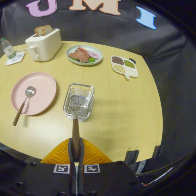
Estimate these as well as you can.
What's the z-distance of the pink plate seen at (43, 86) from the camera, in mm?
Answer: 337 mm
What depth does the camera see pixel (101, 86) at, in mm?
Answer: 404 mm
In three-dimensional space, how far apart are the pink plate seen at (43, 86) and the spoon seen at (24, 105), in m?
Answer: 0.123 m
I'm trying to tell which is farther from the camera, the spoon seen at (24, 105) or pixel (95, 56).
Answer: pixel (95, 56)
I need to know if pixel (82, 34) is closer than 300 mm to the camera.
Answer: nope
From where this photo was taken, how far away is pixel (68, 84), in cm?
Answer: 37.3 cm
